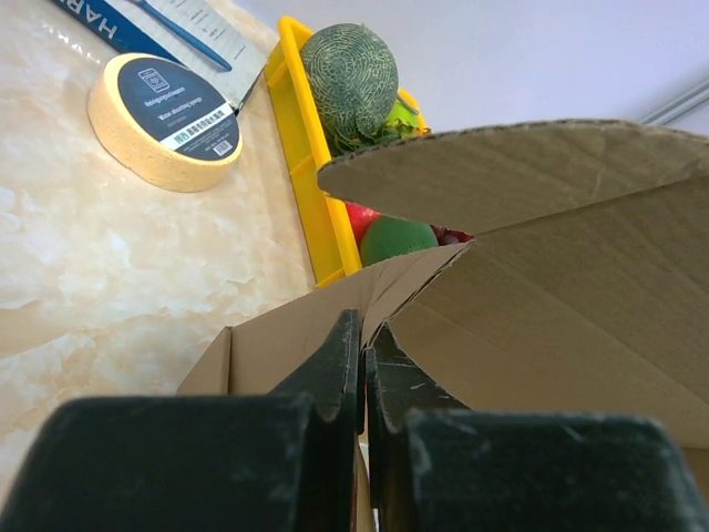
Q: Estimate depth: pixel 3,239. (in millimeters)
A: 240 mm
Q: Is the gap between the camera and pixel 356,47 smaller than 1000 mm?
A: yes
Q: camera distance: pixel 28,353 less than pixel 202,152?
A: yes
Q: in the picture how much farther away pixel 205,266 is than pixel 627,252
(in millimeters)
A: 213 mm
